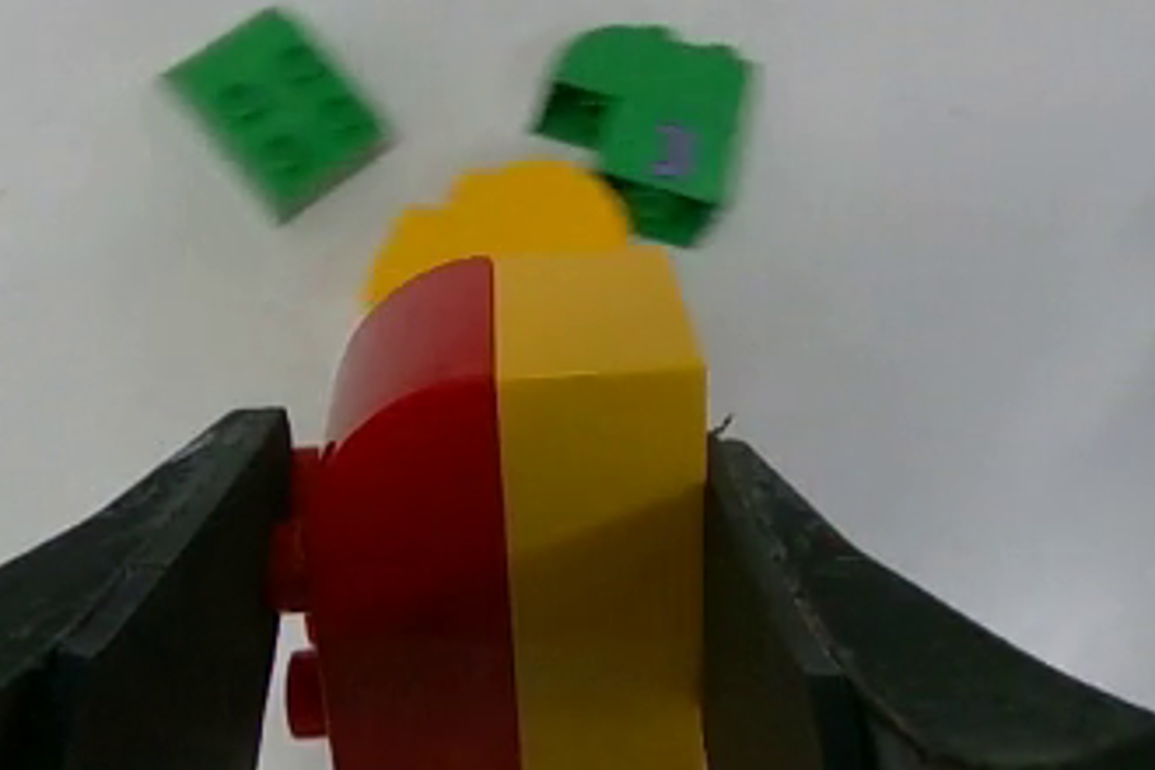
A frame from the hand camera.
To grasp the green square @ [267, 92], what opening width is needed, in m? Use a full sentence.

For the green square @ [267, 92], the width is 0.045 meters.

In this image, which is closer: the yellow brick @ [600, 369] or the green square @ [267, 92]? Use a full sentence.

From the camera's viewpoint, the closer of the yellow brick @ [600, 369] and the green square @ [267, 92] is the yellow brick.

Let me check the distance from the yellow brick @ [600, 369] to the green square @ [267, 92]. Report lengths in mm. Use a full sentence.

The estimated distance from the green square @ [267, 92] to the yellow brick @ [600, 369] is 211 millimeters.

